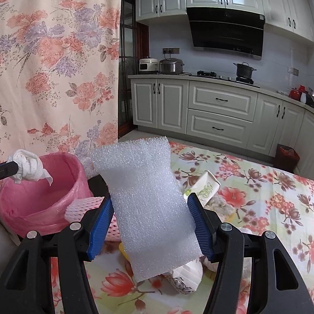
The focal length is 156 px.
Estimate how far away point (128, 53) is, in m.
1.862
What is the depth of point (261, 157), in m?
1.432
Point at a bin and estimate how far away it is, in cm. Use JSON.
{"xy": [48, 193], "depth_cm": 41.1}
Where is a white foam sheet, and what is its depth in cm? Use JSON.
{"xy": [147, 206], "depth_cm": 10.3}
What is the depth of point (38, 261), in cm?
4.4
